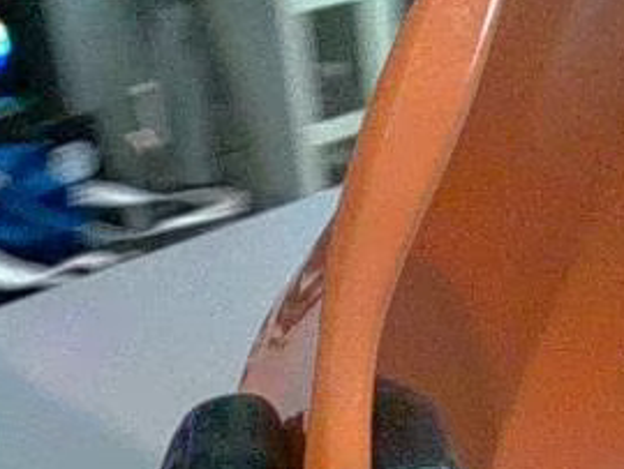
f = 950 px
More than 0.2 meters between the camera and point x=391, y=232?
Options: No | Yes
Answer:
No
